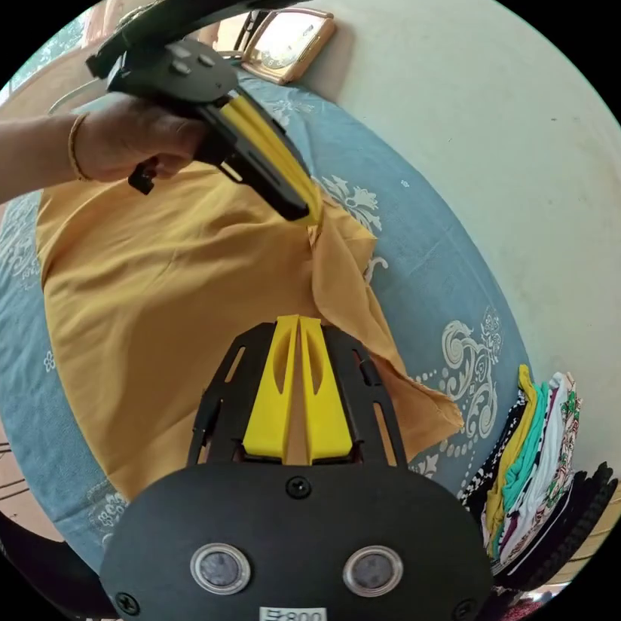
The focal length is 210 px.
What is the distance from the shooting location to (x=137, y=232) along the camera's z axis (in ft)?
0.70

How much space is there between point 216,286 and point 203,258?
0.128ft

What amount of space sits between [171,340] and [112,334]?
7.0 cm

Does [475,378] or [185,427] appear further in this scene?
[475,378]

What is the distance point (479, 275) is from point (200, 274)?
0.64 metres

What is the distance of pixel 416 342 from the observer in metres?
0.32

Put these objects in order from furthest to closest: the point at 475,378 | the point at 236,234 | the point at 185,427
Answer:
the point at 475,378
the point at 236,234
the point at 185,427

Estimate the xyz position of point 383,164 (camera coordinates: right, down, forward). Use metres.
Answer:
(0.200, -0.398, 0.484)

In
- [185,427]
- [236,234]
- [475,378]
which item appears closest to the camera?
[185,427]

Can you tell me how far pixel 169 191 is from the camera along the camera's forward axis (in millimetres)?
252

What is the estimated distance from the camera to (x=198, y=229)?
0.763 feet

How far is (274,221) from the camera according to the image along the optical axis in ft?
0.84

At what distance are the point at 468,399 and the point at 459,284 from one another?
0.25 m

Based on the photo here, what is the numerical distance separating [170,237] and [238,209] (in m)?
0.09

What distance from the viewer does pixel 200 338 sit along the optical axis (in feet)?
0.66

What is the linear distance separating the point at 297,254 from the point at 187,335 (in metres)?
0.16

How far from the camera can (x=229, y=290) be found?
22.6cm

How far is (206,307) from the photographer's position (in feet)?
0.69

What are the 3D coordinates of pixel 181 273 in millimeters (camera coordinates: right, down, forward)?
(-146, -44, 211)

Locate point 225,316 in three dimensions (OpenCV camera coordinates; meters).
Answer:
(-0.092, 0.005, 0.217)

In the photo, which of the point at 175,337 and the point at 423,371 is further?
the point at 423,371

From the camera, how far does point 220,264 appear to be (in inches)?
8.95

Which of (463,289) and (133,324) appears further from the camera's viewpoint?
(463,289)
